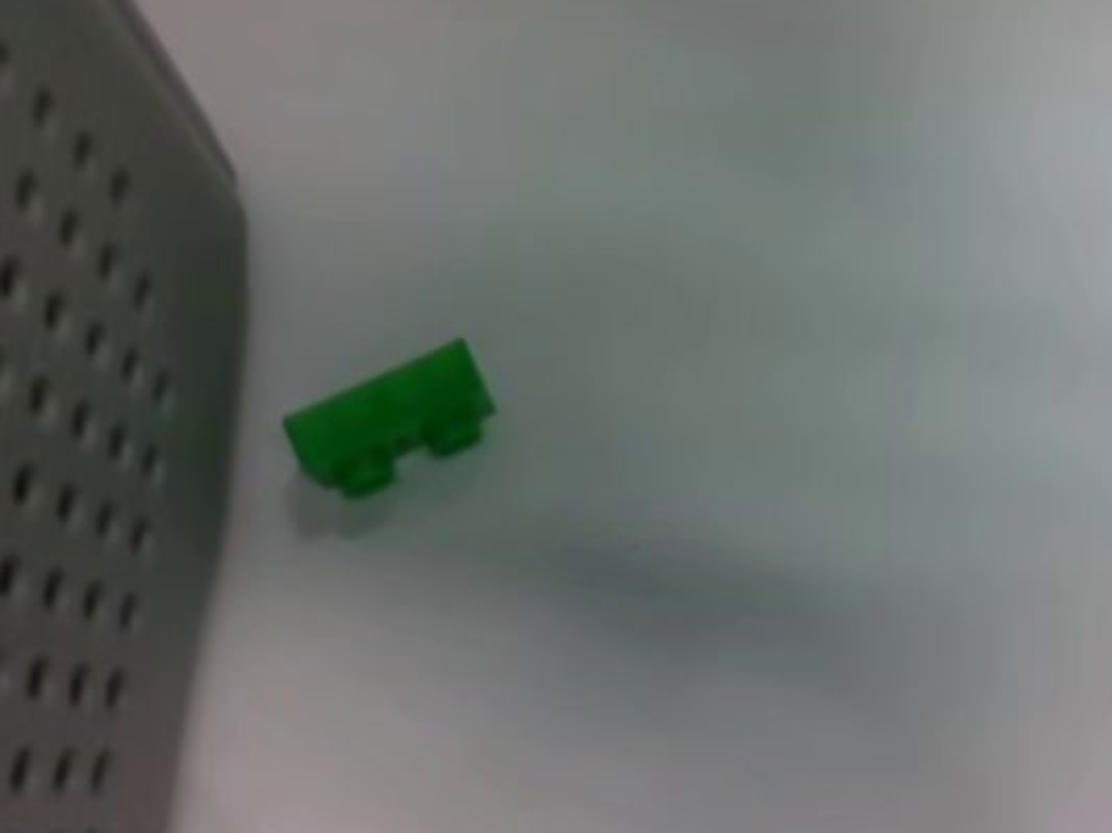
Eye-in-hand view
1. The block located at (391, 418), length end to end? Reply in plain English.
Probably 31 mm.
2. What's the distance to the block located at (391, 418) from the camera position? Reply in plain English.
Around 200 mm.
